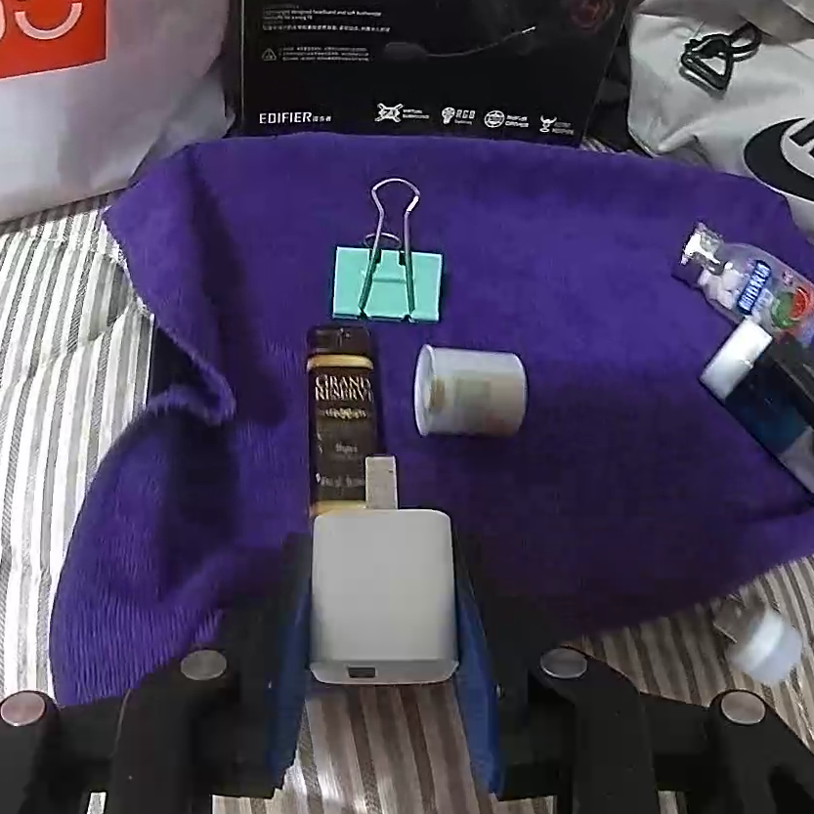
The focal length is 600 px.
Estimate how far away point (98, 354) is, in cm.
21.6
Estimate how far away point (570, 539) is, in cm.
18.8
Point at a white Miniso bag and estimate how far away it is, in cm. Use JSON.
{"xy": [11, 16], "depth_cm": 15.5}
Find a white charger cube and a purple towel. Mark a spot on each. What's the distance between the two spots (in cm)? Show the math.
White charger cube: pixel (380, 563), depth ≈ 10.2 cm
Purple towel: pixel (630, 501), depth ≈ 19.9 cm
Offset across the image ≈ 9.0 cm
Depth offset = 19.9 - 10.2 = 9.7 cm
Straight-line distance = √(offset across the image² + depth offset²) = √(9.0² + 9.7²) = 13.2 cm
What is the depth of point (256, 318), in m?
0.23
